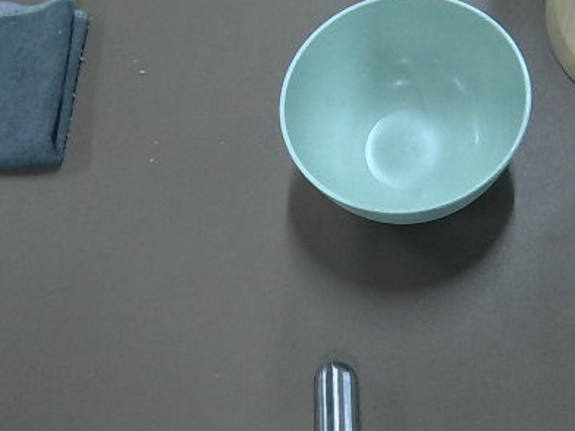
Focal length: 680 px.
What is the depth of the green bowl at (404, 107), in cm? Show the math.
Actual size ≈ 13.1 cm
Edge pixels: (321, 189), (491, 19)
Apparent size = sqrt((491 - 321)^2 + (189 - 19)^2) = 240 px
Depth = focal length * actual size / apparent size = 680 * 13.1 / 240 = 37.1 cm
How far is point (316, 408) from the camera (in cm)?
36.5
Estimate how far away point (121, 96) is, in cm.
44.9
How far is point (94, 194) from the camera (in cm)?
43.1
